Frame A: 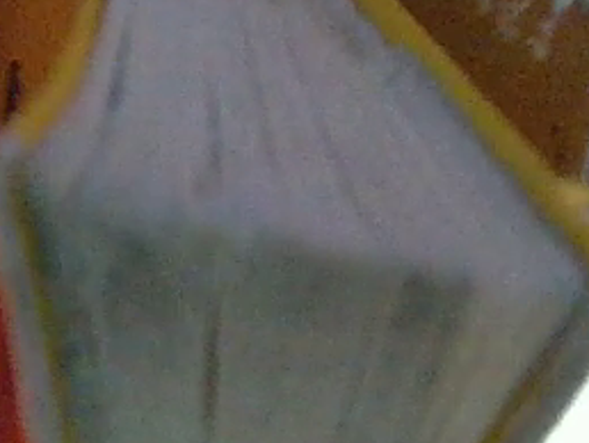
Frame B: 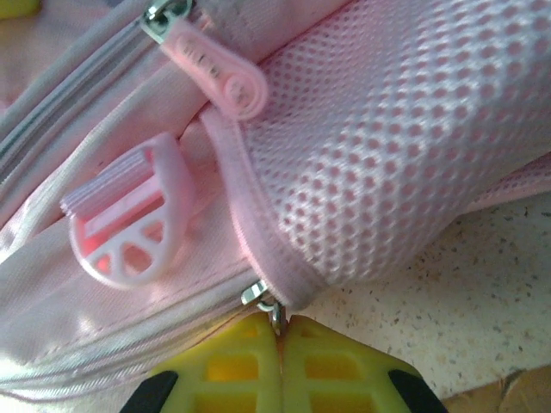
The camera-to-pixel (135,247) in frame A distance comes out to 5 centimeters.
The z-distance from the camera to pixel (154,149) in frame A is 5 centimeters.
